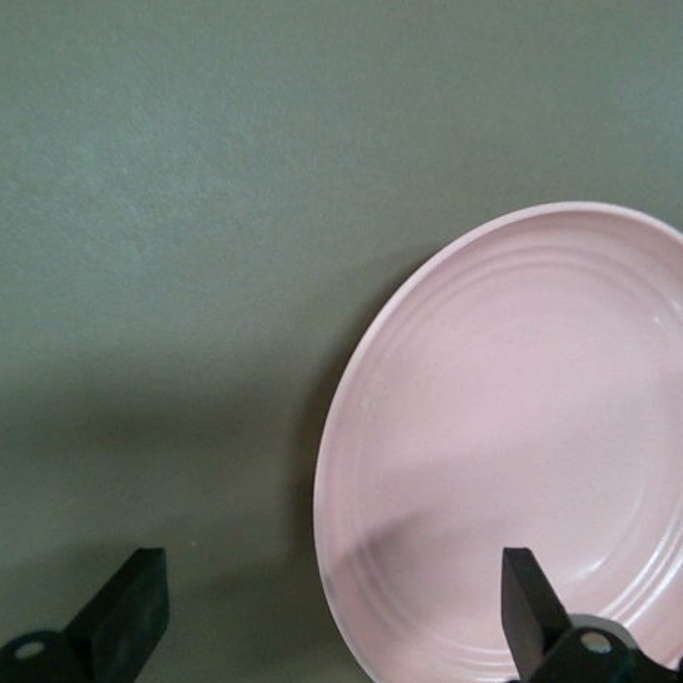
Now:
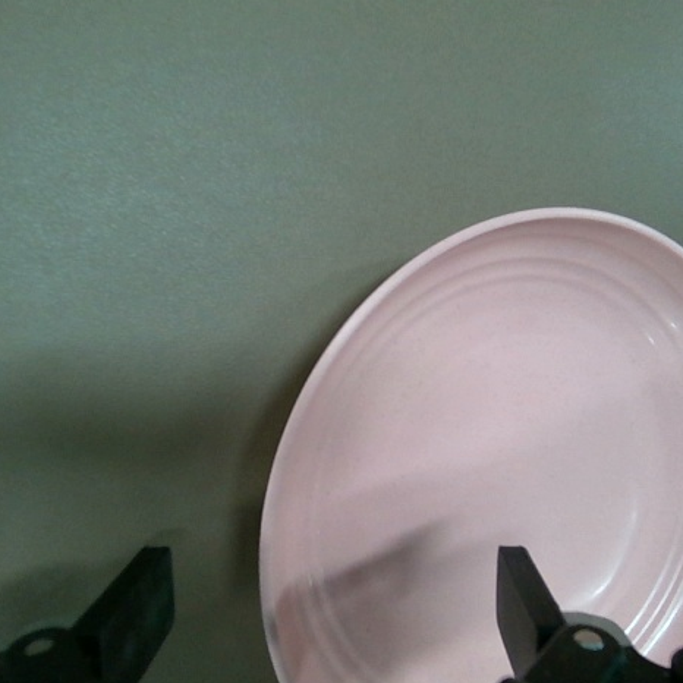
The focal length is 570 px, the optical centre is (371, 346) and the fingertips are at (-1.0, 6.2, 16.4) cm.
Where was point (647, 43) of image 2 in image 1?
[664, 52]
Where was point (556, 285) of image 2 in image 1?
[574, 271]
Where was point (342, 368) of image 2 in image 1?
[382, 345]
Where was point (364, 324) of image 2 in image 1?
[403, 303]
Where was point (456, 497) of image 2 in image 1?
[475, 476]
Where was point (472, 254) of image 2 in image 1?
[500, 241]
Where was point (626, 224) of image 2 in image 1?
[639, 219]
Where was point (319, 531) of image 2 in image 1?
[362, 504]
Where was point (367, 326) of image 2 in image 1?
[406, 304]
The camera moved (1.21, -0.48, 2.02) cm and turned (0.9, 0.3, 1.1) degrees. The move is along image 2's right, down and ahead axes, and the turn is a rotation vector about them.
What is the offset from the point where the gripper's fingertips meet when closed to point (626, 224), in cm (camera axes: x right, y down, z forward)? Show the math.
Same point in image 1: (639, 219)
Lens distortion: small
With the camera's turn undone = (639, 219) rotated by (-0.9, -0.3, -1.1) degrees = (632, 224)
Shift in x = 632 - 626 = 6 px, too small to triangulate
Estimated depth: about 18.0 cm
Right of the camera = (x - centre x) * depth / focal length = (626 - 371) * 18.0 / 570 = 8.1 cm
Down from the camera = (y - centre y) * depth / focal length = (224 - 346) * 18.0 / 570 = -3.9 cm
From the fingertips = (right, down, depth) - fingertips = (8.1, -3.9, 18.0) - (-1.0, 6.2, 16.4) = (9.1, -10.1, 1.6) cm
Is that point where the fingertips would close? no
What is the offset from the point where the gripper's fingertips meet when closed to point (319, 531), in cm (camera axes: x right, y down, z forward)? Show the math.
Same point in image 1: (362, 504)
Lens distortion: small
With the camera's turn undone = (362, 504) rotated by (-0.9, -0.3, -1.1) degrees = (362, 514)
Shift in x = 362 - 319 = 43 px
Pixels from centre = 362 - 371 = -9 px
Depth = (focal length * move right - pixels from centre * move ahead) / shift = (570 * 1.21 - (-9) * 2.02) / 43 = (689.7 - (-18.18)) / 43 = 707.88 / 43 = 16.5 cm
Right of the camera = (x - centre x) * depth / focal length = (319 - 371) * 16.5 / 570 = -1.5 cm
Down from the camera = (y - centre y) * depth / focal length = (531 - 346) * 16.5 / 570 = 5.4 cm
From the fingertips = (right, down, depth) - fingertips = (-1.5, 5.4, 16.5) - (-1.0, 6.2, 16.4) = (-0.5, -0.8, 0.1) cm
Is that point where the fingertips would close? yes
